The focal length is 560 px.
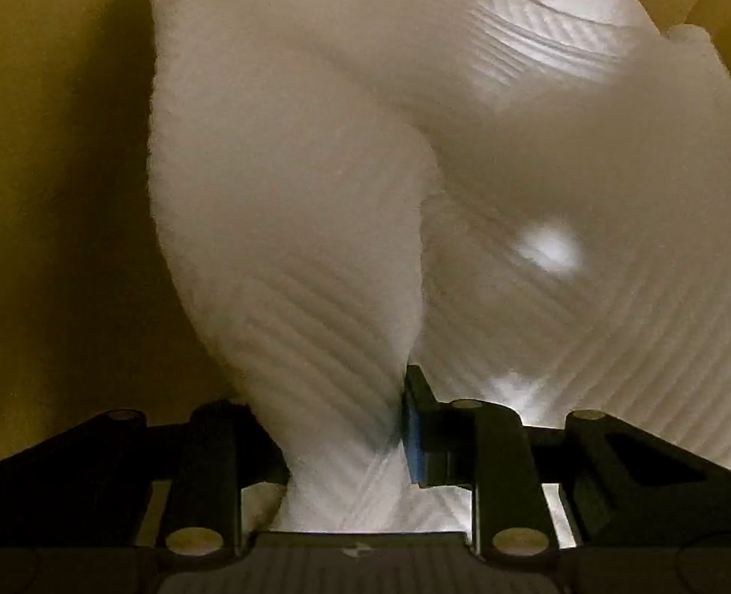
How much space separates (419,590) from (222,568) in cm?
2.2

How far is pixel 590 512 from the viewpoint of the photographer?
7.7 centimetres

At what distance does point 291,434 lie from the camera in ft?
0.345

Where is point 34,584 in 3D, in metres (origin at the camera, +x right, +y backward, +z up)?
(-0.037, -0.049, -0.034)

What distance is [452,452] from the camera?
102mm

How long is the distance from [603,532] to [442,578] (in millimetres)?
22

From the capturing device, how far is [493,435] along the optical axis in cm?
9.3

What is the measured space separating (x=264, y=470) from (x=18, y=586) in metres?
0.058

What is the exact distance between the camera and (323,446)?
108mm

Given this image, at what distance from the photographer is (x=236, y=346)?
10.8cm

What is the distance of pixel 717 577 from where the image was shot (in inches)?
1.94

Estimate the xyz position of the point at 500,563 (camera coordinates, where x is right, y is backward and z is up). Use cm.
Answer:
(1.6, -6.0, -3.2)

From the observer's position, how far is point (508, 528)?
0.067 meters

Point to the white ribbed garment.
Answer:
[354,171]
